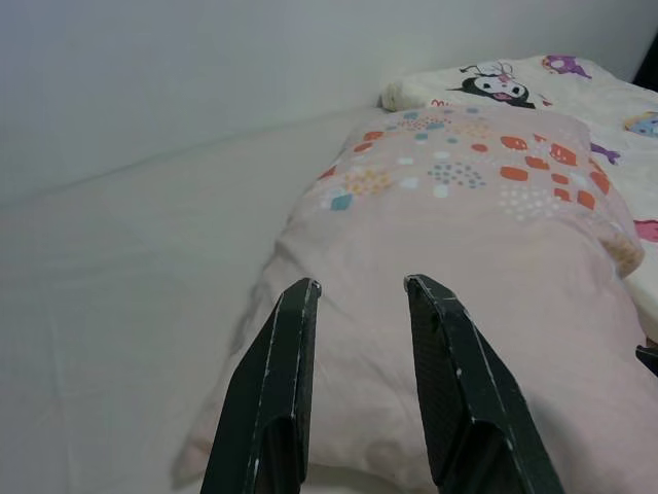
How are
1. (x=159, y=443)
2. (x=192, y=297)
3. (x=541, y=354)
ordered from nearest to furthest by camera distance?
(x=541, y=354) → (x=159, y=443) → (x=192, y=297)

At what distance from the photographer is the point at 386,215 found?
0.408 metres

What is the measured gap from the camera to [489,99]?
3.029 feet

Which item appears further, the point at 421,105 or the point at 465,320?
the point at 421,105

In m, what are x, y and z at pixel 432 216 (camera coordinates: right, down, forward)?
(0.097, -0.030, 0.403)

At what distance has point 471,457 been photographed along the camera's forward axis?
0.072 m

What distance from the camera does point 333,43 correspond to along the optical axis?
87.9cm

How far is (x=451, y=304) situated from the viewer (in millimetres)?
90

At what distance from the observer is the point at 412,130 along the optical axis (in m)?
0.567

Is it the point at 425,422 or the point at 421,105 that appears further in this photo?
the point at 421,105

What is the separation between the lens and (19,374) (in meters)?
0.519

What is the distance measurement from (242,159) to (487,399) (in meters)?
0.819

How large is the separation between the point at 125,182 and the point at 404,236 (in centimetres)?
63.7

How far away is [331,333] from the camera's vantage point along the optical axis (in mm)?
333

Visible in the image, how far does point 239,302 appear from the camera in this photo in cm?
56.1

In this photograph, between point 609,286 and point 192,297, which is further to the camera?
point 192,297

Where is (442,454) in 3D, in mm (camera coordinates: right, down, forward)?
(20, 38, 77)

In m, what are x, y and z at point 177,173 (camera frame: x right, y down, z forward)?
(-0.299, -0.144, 0.817)

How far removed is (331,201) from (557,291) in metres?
0.225

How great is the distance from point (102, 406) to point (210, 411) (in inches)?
8.33

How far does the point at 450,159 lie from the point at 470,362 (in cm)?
43.4

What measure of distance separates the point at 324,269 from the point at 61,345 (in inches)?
15.66

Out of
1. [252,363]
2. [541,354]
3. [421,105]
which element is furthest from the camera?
[421,105]
